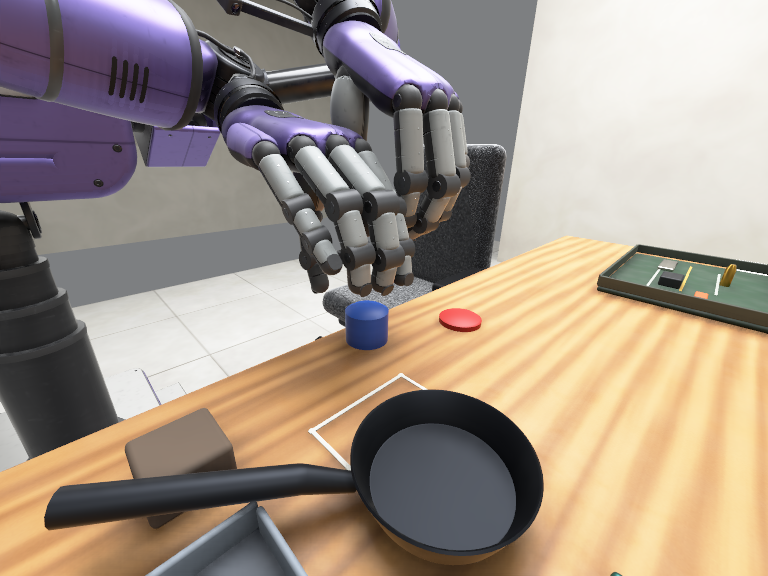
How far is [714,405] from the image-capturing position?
1.166ft

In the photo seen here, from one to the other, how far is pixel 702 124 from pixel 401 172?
2888 mm

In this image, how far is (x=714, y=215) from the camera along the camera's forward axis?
2.210 m

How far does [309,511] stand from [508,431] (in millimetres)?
168

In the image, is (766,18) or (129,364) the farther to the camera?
(766,18)

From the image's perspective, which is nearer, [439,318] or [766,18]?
[439,318]

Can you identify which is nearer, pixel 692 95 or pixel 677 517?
pixel 677 517

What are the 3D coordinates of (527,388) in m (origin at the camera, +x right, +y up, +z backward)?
(0.164, -0.115, -0.375)

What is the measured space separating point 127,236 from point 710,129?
17.387ft

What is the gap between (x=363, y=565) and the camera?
0.688 ft

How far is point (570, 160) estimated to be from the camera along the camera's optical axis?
8.933 feet

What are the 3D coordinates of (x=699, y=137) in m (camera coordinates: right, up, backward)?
(2.082, 0.993, -2.169)

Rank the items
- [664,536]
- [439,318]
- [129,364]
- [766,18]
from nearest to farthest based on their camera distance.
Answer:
[664,536], [439,318], [129,364], [766,18]

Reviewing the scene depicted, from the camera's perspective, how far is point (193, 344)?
1.822 metres

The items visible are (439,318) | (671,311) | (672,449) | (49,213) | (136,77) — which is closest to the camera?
(672,449)

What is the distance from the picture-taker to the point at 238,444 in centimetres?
29.5

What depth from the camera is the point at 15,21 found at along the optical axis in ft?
0.883

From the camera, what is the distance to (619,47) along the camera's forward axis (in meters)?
2.337

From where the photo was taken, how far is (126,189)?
3.618 meters

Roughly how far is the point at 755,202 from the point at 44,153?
3303mm

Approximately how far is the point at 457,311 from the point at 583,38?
3045 millimetres

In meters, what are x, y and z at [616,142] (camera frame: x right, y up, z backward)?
(1.755, 1.098, -2.481)

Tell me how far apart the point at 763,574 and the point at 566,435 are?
0.131 metres
